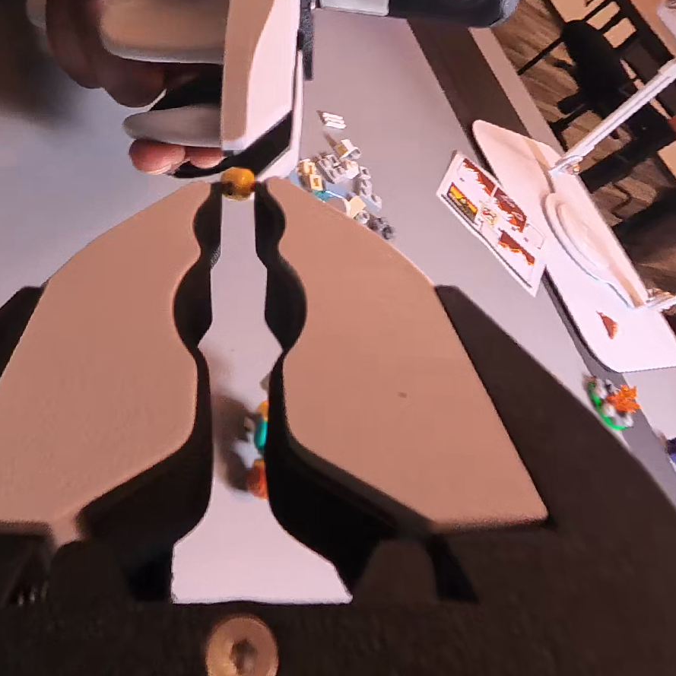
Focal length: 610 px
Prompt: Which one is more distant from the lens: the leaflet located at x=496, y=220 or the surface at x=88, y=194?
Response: Given the leaflet located at x=496, y=220 and the surface at x=88, y=194, the farther one from the lens is the leaflet located at x=496, y=220.

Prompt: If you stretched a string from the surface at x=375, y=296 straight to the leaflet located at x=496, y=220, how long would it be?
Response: The vector from the surface at x=375, y=296 to the leaflet located at x=496, y=220 has a length of 0.39 m.

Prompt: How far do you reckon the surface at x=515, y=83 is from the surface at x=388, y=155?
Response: The actual distance between the surface at x=515, y=83 and the surface at x=388, y=155 is close to 0.35 m.

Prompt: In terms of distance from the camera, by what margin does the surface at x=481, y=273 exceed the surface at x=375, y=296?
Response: The depth gap between the surface at x=375, y=296 and the farther surface at x=481, y=273 is 0.32 m.

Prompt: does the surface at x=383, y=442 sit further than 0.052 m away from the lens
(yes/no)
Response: Yes.

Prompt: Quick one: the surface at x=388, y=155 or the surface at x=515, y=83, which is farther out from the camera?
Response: Comparing the surface at x=515, y=83 with the surface at x=388, y=155, the object at greater depth is the surface at x=515, y=83.

